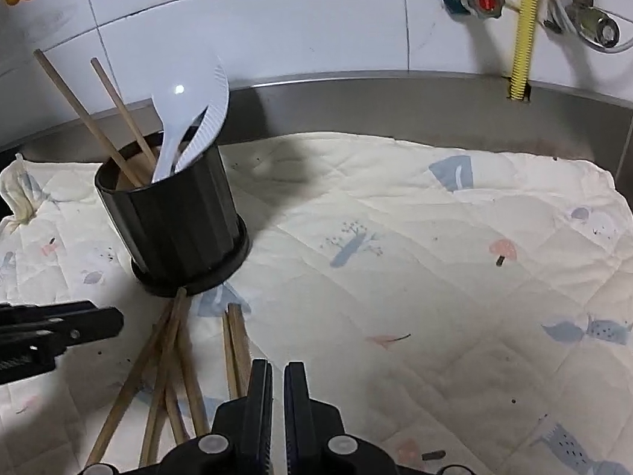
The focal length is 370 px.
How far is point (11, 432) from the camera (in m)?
0.232
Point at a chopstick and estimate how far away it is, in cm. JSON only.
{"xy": [53, 75], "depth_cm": 23.6}
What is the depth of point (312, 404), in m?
0.098
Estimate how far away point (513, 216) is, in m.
0.299
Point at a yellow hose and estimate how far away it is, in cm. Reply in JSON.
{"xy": [519, 50], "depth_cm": 26.5}
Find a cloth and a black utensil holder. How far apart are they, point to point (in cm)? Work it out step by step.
Cloth: pixel (475, 306), depth ~ 25.1 cm
Black utensil holder: pixel (181, 227), depth ~ 26.8 cm
Gap in the image plane ~ 23.0 cm
Depth gap = 26.8 - 25.1 = 1.7 cm
Straight-line distance = sqrt(gap in the image plane**2 + depth gap**2) = sqrt(23.0**2 + 1.7**2) = 23.1 cm
